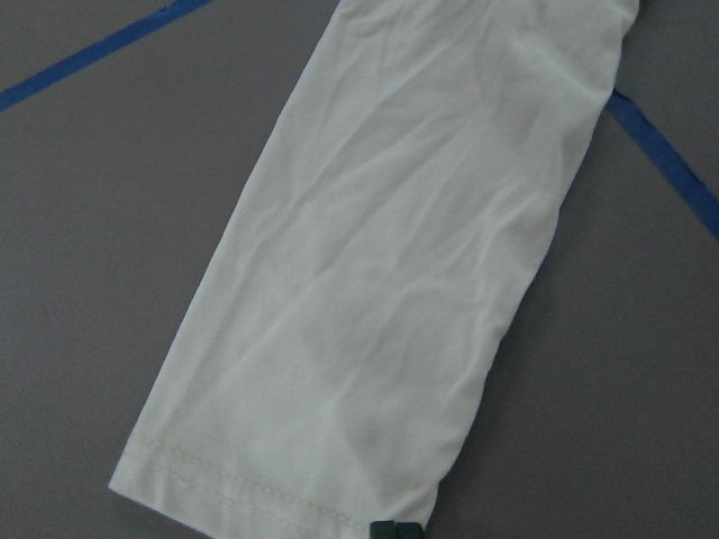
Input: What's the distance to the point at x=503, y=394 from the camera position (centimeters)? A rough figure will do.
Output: roughly 18 cm
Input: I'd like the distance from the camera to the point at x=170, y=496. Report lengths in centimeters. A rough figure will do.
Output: roughly 17 cm
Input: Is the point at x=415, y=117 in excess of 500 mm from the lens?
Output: no
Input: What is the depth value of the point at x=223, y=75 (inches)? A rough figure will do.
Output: roughly 9 in
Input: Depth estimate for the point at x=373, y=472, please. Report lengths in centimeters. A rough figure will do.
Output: roughly 17 cm
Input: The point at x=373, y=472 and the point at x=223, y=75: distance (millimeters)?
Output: roughly 173 mm
